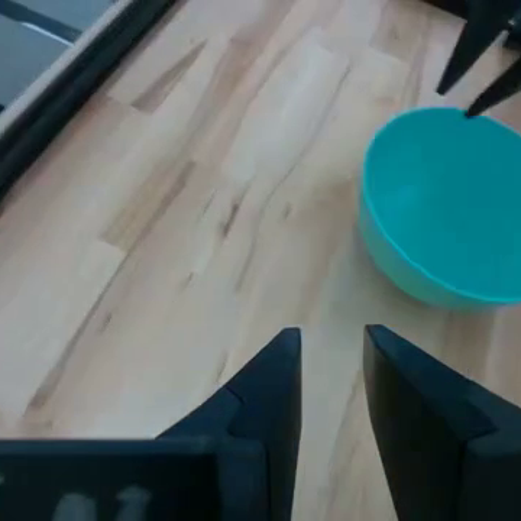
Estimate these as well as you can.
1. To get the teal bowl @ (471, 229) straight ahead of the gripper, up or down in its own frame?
down
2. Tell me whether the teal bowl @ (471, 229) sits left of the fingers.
no
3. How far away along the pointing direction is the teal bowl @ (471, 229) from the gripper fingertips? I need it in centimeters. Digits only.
25.7
